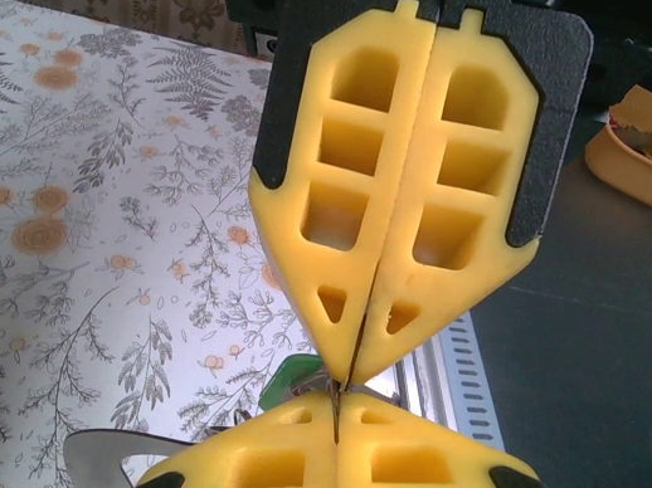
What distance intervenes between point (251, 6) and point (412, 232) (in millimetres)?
76

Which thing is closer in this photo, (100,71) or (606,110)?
(606,110)

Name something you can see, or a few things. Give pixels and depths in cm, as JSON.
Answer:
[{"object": "orange bowl", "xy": [646, 164], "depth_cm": 65.0}]

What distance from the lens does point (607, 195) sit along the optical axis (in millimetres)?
687

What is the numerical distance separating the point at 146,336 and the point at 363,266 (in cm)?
32.7

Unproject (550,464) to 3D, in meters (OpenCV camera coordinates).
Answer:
(0.183, 0.180, 0.399)

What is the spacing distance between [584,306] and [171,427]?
0.435 metres

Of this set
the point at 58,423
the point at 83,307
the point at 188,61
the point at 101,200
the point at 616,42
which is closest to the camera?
the point at 616,42

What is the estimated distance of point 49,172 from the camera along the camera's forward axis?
1.437 ft

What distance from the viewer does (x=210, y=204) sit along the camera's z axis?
1.542 feet

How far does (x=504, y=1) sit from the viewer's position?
0.080 m

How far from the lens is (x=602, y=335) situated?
50.9cm

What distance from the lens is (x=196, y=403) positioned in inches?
13.74

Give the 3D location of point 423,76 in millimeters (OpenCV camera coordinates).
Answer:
(16, -28, 80)

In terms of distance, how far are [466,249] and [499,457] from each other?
34 mm

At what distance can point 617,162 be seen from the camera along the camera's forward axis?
0.673m

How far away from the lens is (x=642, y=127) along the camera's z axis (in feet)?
2.698

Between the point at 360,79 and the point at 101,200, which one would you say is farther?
the point at 101,200
